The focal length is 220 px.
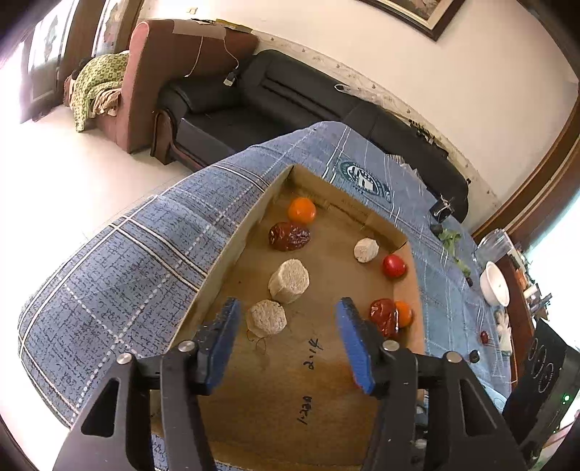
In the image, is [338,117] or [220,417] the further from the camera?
[338,117]

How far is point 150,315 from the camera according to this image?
5.13 inches

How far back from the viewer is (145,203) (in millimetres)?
184

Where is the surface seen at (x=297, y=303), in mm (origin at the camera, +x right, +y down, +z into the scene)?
(8, 52, 189)

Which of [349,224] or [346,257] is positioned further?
[349,224]

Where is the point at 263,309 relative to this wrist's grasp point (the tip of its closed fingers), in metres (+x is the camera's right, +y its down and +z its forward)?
(-0.018, 0.012, 0.023)

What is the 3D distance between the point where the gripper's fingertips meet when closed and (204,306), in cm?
5.7

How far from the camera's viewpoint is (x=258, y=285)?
184 millimetres

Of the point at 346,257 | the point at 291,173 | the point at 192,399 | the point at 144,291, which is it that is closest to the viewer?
the point at 192,399

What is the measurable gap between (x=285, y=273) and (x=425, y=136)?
1.560m

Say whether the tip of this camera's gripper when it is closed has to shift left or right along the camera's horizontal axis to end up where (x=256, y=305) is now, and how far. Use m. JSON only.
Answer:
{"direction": "left", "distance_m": 0.023}

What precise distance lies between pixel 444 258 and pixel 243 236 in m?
0.441

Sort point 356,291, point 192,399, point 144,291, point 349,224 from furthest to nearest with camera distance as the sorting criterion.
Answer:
point 349,224 > point 356,291 > point 144,291 > point 192,399

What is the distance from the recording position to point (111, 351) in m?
0.099

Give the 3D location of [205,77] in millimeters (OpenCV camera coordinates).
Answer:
(-535, -1066, 1058)

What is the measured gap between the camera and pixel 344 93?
112.2cm

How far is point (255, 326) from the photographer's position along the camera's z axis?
147 mm

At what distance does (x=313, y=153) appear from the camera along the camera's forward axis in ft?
1.292

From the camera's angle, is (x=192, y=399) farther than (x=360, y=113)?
No

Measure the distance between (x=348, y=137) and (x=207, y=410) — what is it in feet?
2.175

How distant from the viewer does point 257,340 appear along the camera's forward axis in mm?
153

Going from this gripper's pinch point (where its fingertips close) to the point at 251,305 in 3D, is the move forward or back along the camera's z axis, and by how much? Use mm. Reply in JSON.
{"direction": "forward", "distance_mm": 39}

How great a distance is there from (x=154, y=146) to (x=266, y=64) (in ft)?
3.077

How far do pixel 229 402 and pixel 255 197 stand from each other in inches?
8.15

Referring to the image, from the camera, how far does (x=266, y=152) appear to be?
32.5 cm

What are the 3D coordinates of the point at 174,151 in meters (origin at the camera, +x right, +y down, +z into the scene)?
(-0.687, -0.552, 1.126)

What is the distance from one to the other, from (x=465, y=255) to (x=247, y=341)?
2.214 ft
